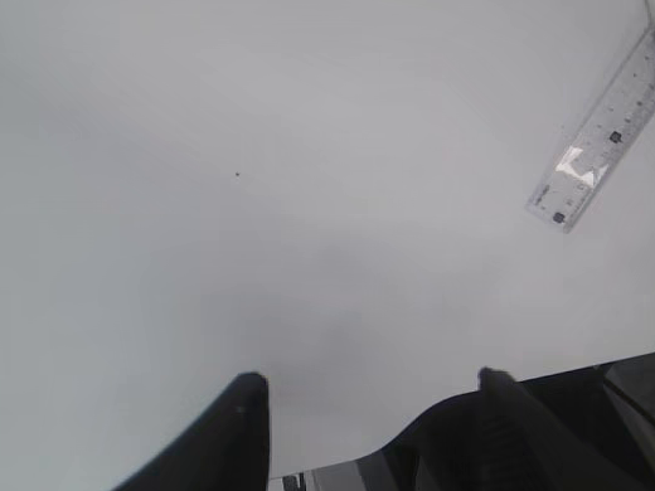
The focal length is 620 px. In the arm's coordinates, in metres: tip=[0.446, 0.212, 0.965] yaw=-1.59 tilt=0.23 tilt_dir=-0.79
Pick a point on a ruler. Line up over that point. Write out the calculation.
Ruler: at (640, 86)
Where the gripper would land: (305, 238)
Offset right in the picture ≈ 0.177 m
Offset up in the picture ≈ 0.076 m
Picture right, in the arm's axes = (cos(yaw), sin(yaw)) = (cos(-1.59), sin(-1.59)) = (-0.019, -1.000)
Picture up, in the arm's axes = (-sin(yaw), cos(yaw)) = (1.000, -0.019)
Move = offset right × picture right + offset up × picture up = 0.177 × (-0.019, -1.000) + 0.076 × (1.000, -0.019) = (0.073, -0.178) m
New position = tip + move = (0.446, 0.212) + (0.073, -0.178) = (0.519, 0.034) m
Distance to move = √(0.073² + (-0.178)²) = 0.192 m
Already lined up (within 0.02 m)? 0.192 ≥ 0.02, so no
